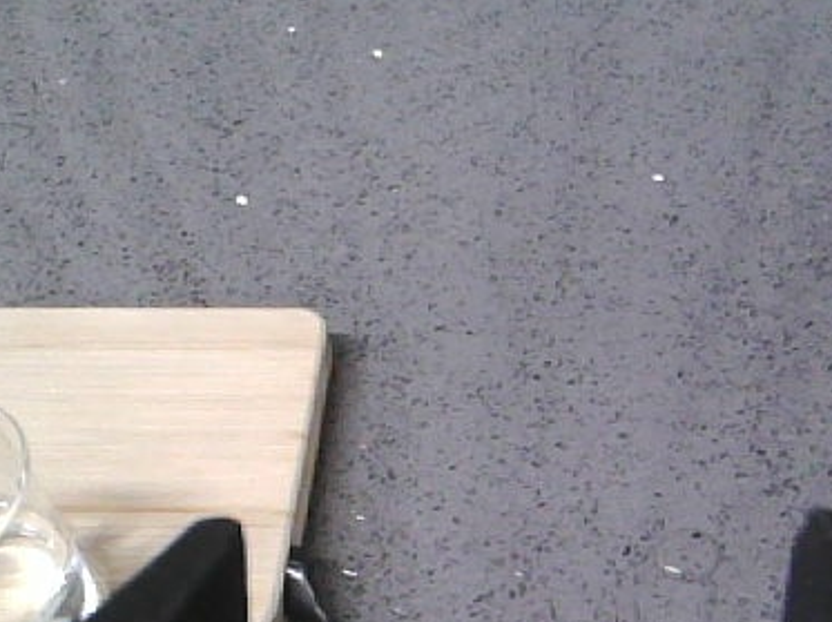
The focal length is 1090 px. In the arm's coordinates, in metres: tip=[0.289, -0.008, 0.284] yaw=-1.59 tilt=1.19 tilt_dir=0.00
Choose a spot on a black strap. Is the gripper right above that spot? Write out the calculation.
Black strap: pixel (306, 611)
Spot straight below the gripper: below the image
Offset right in the image: about -0.065 m
Offset up in the image: about 0.085 m
Image right, in the arm's axes = (cos(yaw), sin(yaw)) = (cos(-1.59), sin(-1.59)) = (-0.019, -1.000)
Image up, in the arm's axes = (-sin(yaw), cos(yaw)) = (1.000, -0.019)
Move = offset right * image right + offset up * image up = -0.065 * (-0.019, -1.000) + 0.085 * (1.000, -0.019) = (0.086, 0.063) m
Target = tip + move = (0.289, -0.008) + (0.086, 0.063) = (0.375, 0.055) m
Distance to move = sqrt(0.086^2 + 0.063^2) = 0.107 m
Lined up (within 0.02 m)? 0.107 >= 0.02, so no
